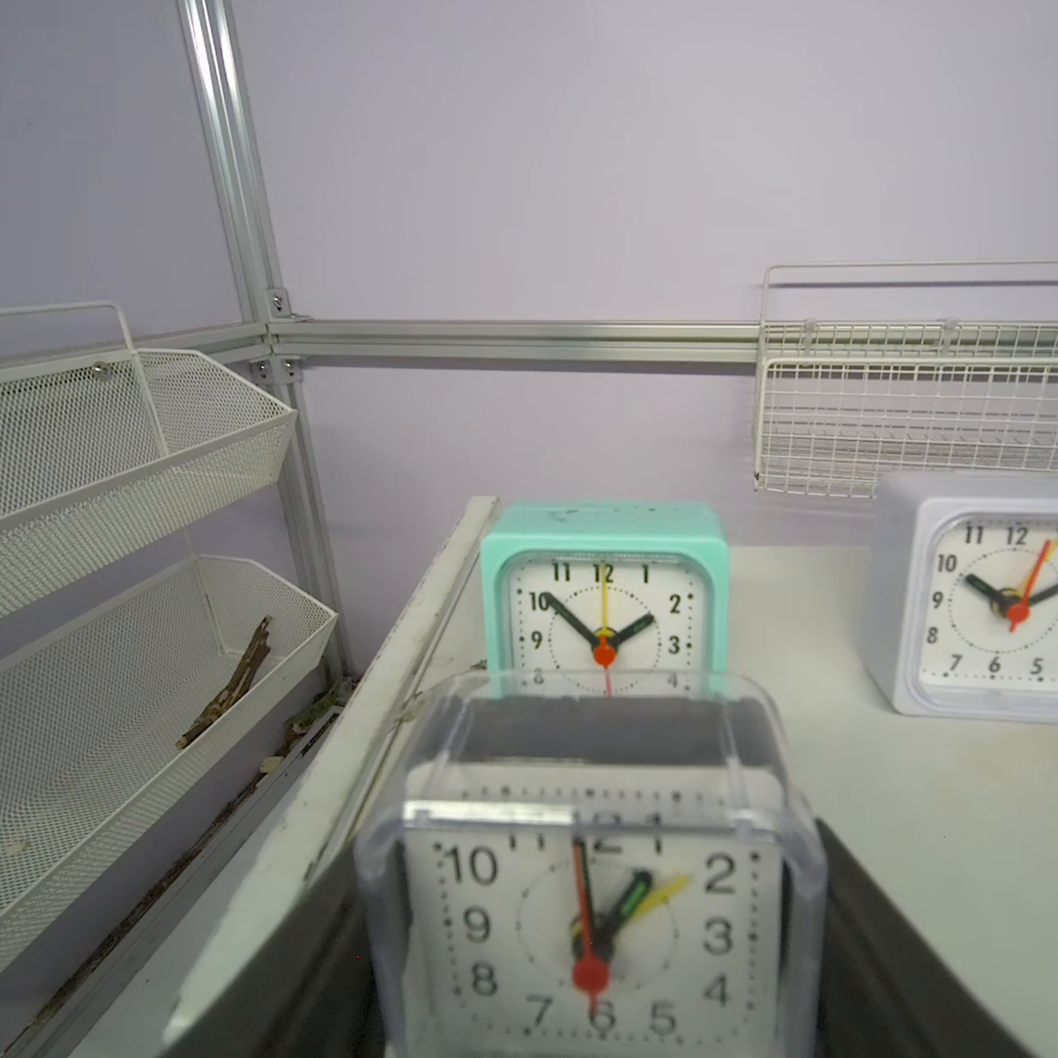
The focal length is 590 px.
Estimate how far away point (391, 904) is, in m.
0.07
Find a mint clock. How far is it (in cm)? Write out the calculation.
Pixel: (602, 539)
Edge pixels: (483, 586), (728, 586)
Size in pixels = 728 − 483 = 245 px
Actual size ≈ 5.8 cm
Depth = focal length × actual size / size in pixels = 590 × 5.8 / 245 = 14.0 cm
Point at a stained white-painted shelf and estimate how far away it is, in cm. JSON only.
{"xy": [1031, 869], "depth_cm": 12.9}
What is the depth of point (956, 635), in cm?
16.7
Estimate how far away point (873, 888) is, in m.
0.07
